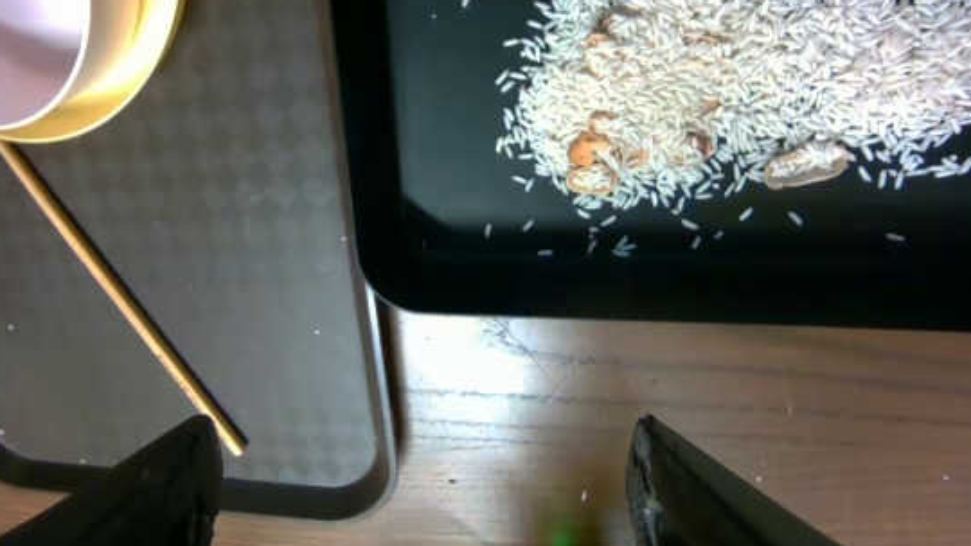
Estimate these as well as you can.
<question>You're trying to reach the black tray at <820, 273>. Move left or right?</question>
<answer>Right.</answer>
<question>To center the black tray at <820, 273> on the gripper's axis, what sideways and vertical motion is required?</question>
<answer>Right: 6.3 inches; down: 1.2 inches.</answer>
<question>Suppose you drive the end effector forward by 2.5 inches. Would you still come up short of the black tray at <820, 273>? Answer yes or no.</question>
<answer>Yes.</answer>
